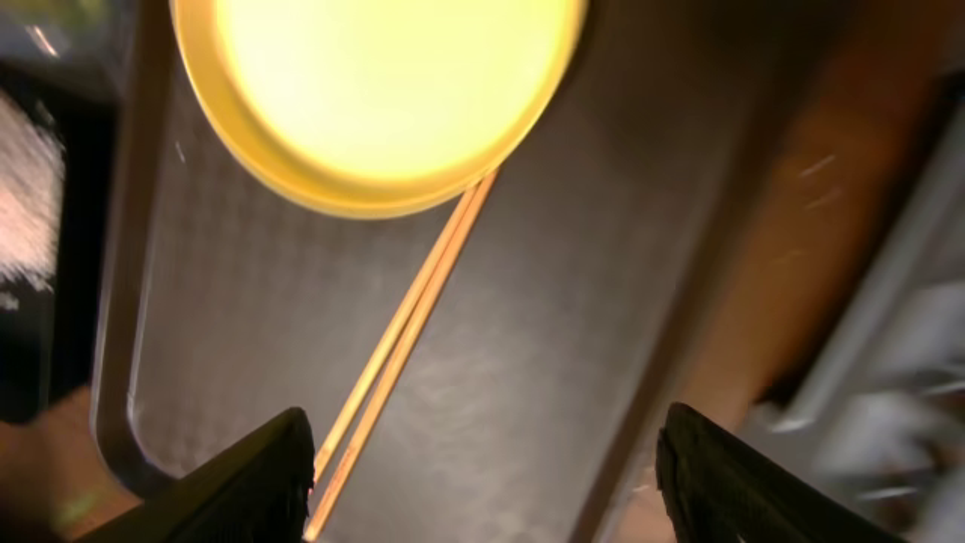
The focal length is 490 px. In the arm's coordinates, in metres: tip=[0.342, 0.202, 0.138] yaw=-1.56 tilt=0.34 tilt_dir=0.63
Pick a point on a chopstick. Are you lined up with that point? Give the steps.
Chopstick: pixel (474, 196)
Going straight down, the gripper lands at: (541, 296)
Gap right in the picture ≈ -0.032 m
Gap up in the picture ≈ 0.047 m
Picture right, in the arm's axes = (cos(yaw), sin(yaw)) = (cos(-1.56), sin(-1.56)) = (0.011, -1.000)
Picture up, in the arm's axes = (-sin(yaw), cos(yaw)) = (1.000, 0.011)
Move = gap right × picture right + gap up × picture up = -0.032 × (0.011, -1.000) + 0.047 × (1.000, 0.011) = (0.047, 0.033) m
Target = tip + move = (0.342, 0.202) + (0.047, 0.033) = (0.389, 0.235) m
Distance to move = √(0.047² + 0.033²) = 0.057 m
Lined up (within 0.02 m)? 0.057 ≥ 0.02, so no
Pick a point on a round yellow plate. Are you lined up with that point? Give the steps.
Round yellow plate: pixel (373, 98)
Going straight down, the gripper lands at: (541, 296)
Gap right in the picture ≈ -0.081 m
Gap up in the picture ≈ 0.094 m
Picture right, in the arm's axes = (cos(yaw), sin(yaw)) = (cos(-1.56), sin(-1.56)) = (0.011, -1.000)
Picture up, in the arm's axes = (-sin(yaw), cos(yaw)) = (1.000, 0.011)
Move = gap right × picture right + gap up × picture up = -0.081 × (0.011, -1.000) + 0.094 × (1.000, 0.011) = (0.093, 0.082) m
Target = tip + move = (0.342, 0.202) + (0.093, 0.082) = (0.435, 0.284) m
Distance to move = √(0.093² + 0.082²) = 0.124 m
Lined up (within 0.02 m)? 0.124 ≥ 0.02, so no
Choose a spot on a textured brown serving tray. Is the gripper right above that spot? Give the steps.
Textured brown serving tray: pixel (257, 285)
Going straight down, the gripper lands at: (541, 296)
Gap right in the picture ≈ -0.155 m
Gap up in the picture ≈ -0.001 m
Picture right, in the arm's axes = (cos(yaw), sin(yaw)) = (cos(-1.56), sin(-1.56)) = (0.011, -1.000)
Picture up, in the arm's axes = (-sin(yaw), cos(yaw)) = (1.000, 0.011)
Move = gap right × picture right + gap up × picture up = -0.155 × (0.011, -1.000) + (-0.001) × (1.000, 0.011) = (-0.003, 0.155) m
Target = tip + move = (0.342, 0.202) + (-0.003, 0.155) = (0.339, 0.357) m
Distance to move = √((-0.003)² + 0.155²) = 0.155 m
Lined up (within 0.02 m)? 0.155 ≥ 0.02, so no
